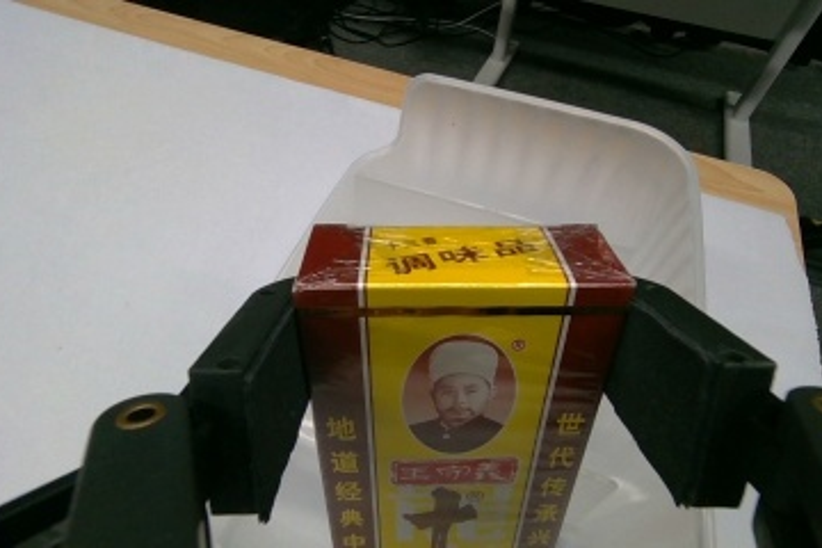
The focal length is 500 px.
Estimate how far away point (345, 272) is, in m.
0.084
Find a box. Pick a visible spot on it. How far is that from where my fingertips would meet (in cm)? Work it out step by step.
Where the fingertips would meet: pixel (454, 302), depth ≈ 11.2 cm
Box: pixel (460, 318), depth ≈ 8.3 cm
Ahead = object depth - fingertip depth = 8.3 - 11.2 = -2.9 cm
Right of the fingertips ≈ -0.1 cm
Down from the fingertips ≈ 0.1 cm
Distance = √(ahead² + right² + down²) = √((-2.9)² + (-0.1)² + 0.1²) = 2.9 cm
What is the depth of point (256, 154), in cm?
32.2
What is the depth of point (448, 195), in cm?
25.9
